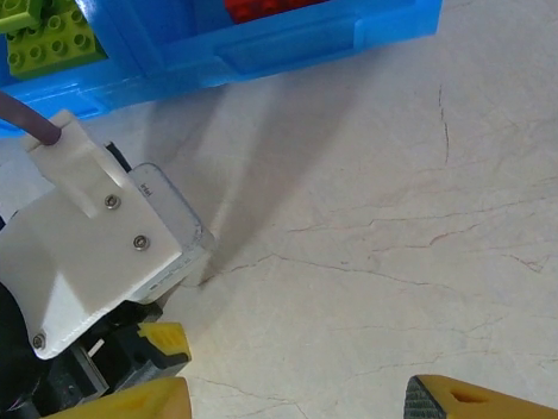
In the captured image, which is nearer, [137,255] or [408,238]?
[137,255]

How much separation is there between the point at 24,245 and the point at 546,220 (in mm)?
249

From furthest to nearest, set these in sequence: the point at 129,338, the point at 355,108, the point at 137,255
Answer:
the point at 355,108, the point at 129,338, the point at 137,255

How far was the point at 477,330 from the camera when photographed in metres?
0.247

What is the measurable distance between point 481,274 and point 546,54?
127 millimetres

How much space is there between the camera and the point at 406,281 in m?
0.258

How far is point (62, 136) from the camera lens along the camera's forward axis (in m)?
0.162

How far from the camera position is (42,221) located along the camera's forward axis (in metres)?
0.175

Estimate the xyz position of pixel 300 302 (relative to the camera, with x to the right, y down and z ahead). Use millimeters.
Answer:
(13, 55, 271)

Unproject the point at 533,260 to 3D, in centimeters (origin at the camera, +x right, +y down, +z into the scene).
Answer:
(13.6, 2.7, 24.5)

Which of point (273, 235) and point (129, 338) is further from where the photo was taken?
point (273, 235)

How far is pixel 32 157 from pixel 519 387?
25.0 centimetres

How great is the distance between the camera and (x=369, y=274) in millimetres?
264

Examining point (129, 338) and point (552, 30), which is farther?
point (552, 30)

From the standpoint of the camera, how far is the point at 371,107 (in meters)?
0.275

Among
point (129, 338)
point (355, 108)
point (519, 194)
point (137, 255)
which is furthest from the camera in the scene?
point (355, 108)

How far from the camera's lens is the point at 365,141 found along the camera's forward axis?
27.4 centimetres

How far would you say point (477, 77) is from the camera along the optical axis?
0.263 meters

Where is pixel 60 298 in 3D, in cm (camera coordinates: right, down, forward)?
(-8.0, 3.2, 17.1)

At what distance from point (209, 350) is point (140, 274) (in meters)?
0.129

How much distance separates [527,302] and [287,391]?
0.141 meters

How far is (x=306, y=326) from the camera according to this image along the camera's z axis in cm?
26.8

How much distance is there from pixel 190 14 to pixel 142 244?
0.611 ft
